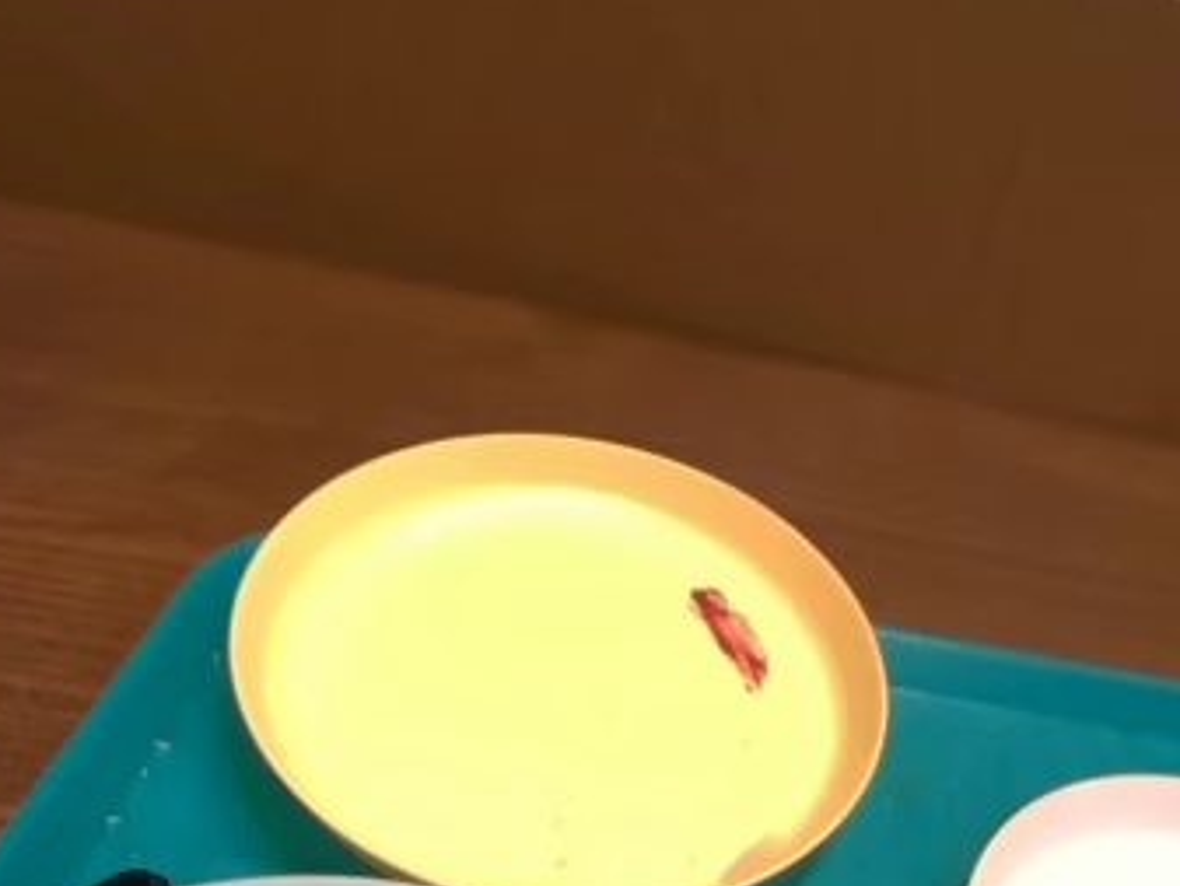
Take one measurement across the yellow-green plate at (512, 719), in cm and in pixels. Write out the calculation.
Actual span ≈ 18.2 cm
Edges: (242, 583), (875, 764)
Span in pixels = √((875 − 242)² + (764 − 583)²) = 658 px
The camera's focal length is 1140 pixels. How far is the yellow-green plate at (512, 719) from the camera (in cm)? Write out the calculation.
Depth = focal length × actual span ÷ span in pixels = 1140 × 18.2 ÷ 658 = 31.5 cm
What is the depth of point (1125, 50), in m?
0.531
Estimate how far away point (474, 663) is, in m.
0.335
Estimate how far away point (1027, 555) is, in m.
0.495
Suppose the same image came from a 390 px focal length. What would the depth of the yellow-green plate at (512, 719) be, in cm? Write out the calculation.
Depth = focal length × actual span ÷ span in pixels = 390 × 18.2 ÷ 658 = 10.8 cm
